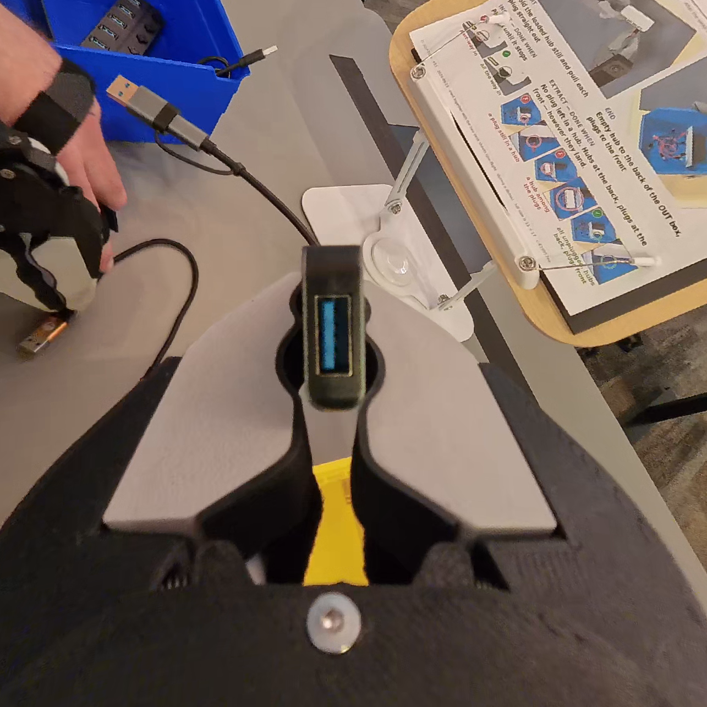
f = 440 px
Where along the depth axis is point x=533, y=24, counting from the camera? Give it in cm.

36.4cm.

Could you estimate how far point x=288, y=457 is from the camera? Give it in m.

0.073m.

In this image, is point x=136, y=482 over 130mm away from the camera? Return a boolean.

False

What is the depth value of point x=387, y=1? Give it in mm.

2305mm.

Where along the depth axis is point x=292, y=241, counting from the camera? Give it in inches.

18.0in.

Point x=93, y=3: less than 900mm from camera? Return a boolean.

True

